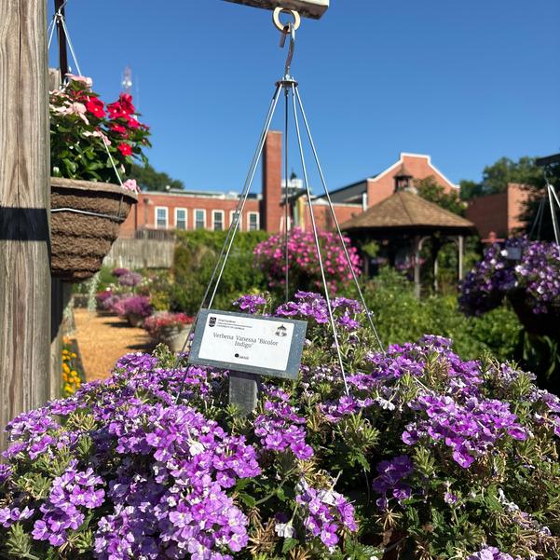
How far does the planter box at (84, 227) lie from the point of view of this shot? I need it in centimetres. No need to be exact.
That's 154 centimetres.
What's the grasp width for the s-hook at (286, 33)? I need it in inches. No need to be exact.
Close to 1 inch.
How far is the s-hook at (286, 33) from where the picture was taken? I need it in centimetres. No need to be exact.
137 centimetres from the camera.
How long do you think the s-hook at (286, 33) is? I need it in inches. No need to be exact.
My estimate is 5 inches.
